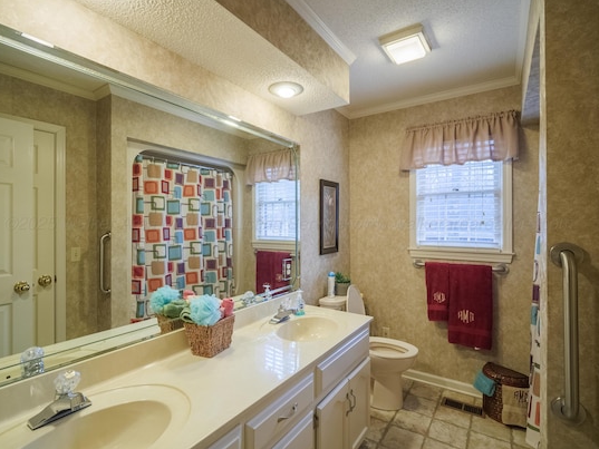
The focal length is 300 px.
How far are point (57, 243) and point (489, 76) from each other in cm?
289

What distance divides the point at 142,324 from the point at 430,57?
234 centimetres

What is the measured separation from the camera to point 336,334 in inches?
61.8

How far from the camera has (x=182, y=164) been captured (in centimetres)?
147

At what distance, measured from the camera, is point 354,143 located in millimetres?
3026

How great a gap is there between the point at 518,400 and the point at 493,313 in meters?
0.60

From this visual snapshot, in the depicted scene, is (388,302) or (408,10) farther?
(388,302)

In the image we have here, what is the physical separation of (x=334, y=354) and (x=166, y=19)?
1.60 meters

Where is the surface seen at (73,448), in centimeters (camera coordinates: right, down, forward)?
(-65, 64, 83)

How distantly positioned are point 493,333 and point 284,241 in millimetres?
1853

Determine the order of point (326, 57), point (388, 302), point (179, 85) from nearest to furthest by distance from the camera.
point (179, 85), point (326, 57), point (388, 302)

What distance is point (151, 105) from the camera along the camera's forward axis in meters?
1.31

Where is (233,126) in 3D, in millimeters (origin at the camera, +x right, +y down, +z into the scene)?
(-384, -569, 1712)

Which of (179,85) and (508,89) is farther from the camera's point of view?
(508,89)

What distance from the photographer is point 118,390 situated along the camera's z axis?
3.24ft

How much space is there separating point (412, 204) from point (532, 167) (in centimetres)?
88

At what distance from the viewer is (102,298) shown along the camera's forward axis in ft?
3.73

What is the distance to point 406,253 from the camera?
2.77 m

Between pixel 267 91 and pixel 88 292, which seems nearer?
pixel 88 292

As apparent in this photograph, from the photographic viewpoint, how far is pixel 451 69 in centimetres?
220

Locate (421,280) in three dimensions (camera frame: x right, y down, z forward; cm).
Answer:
(109, 50, 271)

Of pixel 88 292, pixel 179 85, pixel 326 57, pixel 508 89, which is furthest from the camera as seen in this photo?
pixel 508 89

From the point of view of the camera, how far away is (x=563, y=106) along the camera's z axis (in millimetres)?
921
